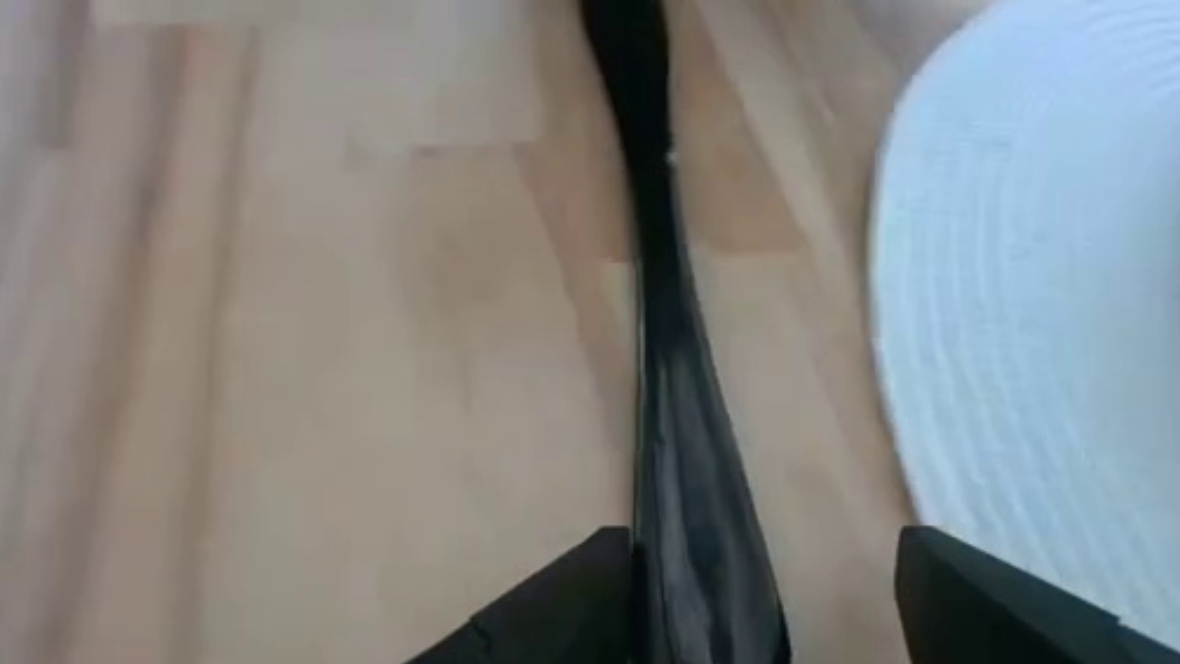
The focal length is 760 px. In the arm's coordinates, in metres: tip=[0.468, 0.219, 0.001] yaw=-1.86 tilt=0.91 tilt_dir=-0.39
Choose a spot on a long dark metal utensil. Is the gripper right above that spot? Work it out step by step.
Long dark metal utensil: at (686, 529)
Going straight down, the gripper lands at: (756, 570)
Error right in the image ≈ -0.011 m
Error up in the image ≈ 0.005 m
Image right, in the arm's axes = (cos(yaw), sin(yaw)) = (cos(-1.86), sin(-1.86)) = (-0.285, -0.958)
Image up, in the arm's axes = (-sin(yaw), cos(yaw)) = (0.958, -0.285)
Move = error right * image right + error up * image up = -0.011 * (-0.285, -0.958) + 0.005 * (0.958, -0.285) = (0.008, 0.009) m
New position = tip + move = (0.468, 0.219) + (0.008, 0.009) = (0.476, 0.228) m
Distance to move = sqrt(0.008^2 + 0.009^2) = 0.012 m
Lined up (within 0.02 m)? 0.012 < 0.02, so yes
